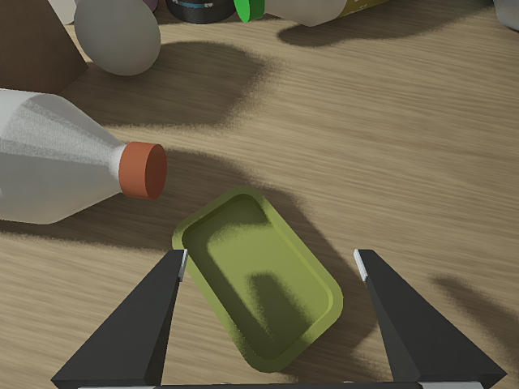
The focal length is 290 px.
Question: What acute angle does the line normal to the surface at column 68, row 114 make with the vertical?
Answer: 46°

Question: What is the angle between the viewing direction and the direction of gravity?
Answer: 26°

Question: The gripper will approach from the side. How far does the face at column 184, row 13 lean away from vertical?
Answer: 0°

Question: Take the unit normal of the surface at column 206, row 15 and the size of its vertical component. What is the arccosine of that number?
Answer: 90°

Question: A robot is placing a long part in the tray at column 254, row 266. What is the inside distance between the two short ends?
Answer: 8.1 cm

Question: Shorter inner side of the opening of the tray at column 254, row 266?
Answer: 4.9 cm

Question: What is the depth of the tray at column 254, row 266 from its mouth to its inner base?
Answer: 0.8 cm

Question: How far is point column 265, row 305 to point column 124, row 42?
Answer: 18.9 cm

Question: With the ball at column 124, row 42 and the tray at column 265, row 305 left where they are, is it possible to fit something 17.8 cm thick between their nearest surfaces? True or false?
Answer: false

